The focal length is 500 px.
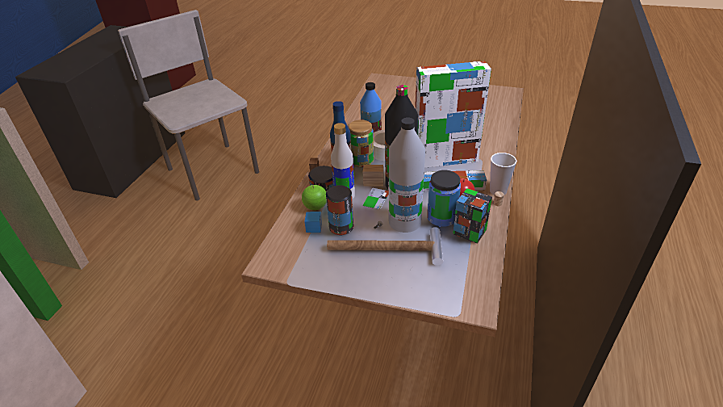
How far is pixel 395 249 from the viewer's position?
1255mm

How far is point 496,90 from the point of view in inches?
75.26

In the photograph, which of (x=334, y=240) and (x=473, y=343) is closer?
(x=334, y=240)

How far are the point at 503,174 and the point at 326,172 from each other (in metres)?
0.507

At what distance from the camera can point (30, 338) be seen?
1.605 m

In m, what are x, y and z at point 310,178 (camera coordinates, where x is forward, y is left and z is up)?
(1.460, 0.150, 0.072)

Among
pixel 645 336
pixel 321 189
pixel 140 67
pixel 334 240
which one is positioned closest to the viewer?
pixel 334 240

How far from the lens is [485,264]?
1220 millimetres

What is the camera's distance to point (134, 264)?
7.880 ft

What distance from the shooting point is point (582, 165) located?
60.46 inches

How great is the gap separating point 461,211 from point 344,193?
296 mm

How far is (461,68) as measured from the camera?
136.4 centimetres

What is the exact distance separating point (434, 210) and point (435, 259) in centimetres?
14.8

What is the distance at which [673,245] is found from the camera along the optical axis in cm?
238.1

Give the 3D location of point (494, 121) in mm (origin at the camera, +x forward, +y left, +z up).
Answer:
(1737, -463, 285)

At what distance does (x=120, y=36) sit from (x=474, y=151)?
6.358 ft

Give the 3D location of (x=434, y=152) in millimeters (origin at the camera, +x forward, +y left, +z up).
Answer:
(1505, -221, 155)

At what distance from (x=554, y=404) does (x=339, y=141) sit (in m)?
0.922

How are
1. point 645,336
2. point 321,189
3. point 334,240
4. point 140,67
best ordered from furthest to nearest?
point 140,67
point 645,336
point 321,189
point 334,240

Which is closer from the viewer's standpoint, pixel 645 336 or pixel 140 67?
pixel 645 336

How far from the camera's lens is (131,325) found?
2124mm

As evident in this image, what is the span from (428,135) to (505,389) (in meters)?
1.019
